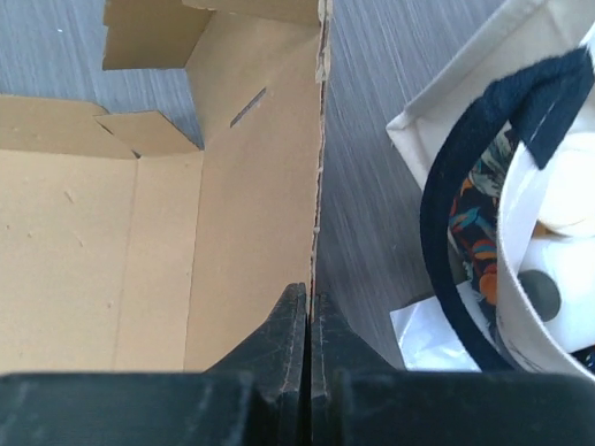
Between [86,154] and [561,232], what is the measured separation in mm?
349

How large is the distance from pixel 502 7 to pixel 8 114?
12.45 inches

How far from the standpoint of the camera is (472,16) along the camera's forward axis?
1.386 ft

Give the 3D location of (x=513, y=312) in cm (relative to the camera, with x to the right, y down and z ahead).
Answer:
(8.5, 3.5, 17.2)

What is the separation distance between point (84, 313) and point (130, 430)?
0.34m

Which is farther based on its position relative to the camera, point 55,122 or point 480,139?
point 55,122

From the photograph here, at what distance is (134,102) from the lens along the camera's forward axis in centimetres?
37.9

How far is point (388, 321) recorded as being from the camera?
358mm

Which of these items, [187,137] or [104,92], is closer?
[187,137]

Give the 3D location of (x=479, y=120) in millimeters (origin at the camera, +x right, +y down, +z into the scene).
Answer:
(64, -36, 158)

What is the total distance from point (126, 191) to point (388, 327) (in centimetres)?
23.3

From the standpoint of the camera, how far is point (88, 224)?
0.35 m

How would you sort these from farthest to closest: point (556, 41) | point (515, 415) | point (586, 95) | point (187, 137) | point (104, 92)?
point (104, 92) → point (187, 137) → point (556, 41) → point (586, 95) → point (515, 415)

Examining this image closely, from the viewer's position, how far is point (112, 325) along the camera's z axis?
338mm

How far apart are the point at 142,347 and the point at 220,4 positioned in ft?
0.83

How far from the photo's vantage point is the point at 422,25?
41.6 cm

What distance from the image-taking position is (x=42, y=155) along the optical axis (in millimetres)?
355

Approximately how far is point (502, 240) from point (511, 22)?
0.398ft

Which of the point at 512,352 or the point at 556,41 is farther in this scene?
the point at 512,352

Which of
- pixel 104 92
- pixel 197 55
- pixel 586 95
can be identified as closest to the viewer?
pixel 586 95

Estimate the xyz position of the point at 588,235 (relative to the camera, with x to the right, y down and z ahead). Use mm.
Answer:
(193, 8, 288)

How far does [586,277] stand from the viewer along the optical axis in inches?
11.19

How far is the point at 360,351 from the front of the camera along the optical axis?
3.56 inches
